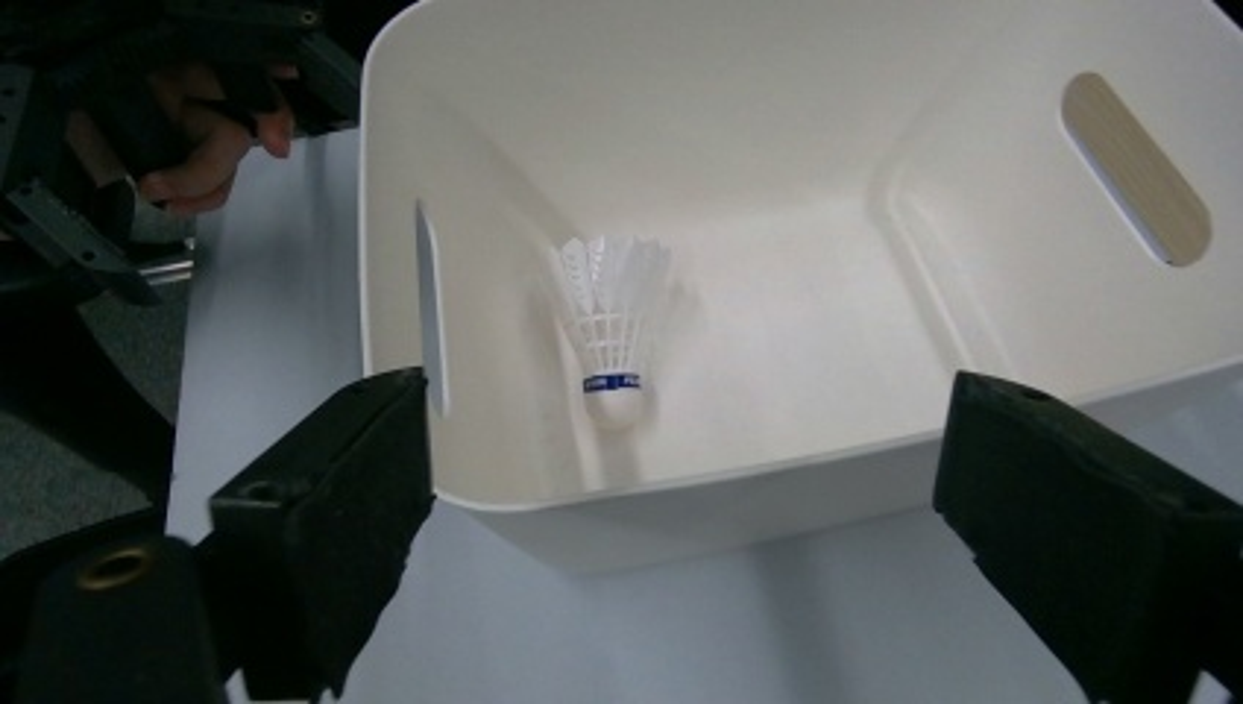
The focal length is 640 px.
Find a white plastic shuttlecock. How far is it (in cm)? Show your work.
Location: (611, 268)
Endpoints: (611, 239), (611, 426)
Apparent size = 426 - 239 = 187 px
Actual size ≈ 8.2 cm
Distance from the camera = focal length · actual size / apparent size = 640 · 8.2 / 187 = 28.1 cm
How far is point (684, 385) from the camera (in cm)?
30.3
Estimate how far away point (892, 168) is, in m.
0.331
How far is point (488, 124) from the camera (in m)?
0.263
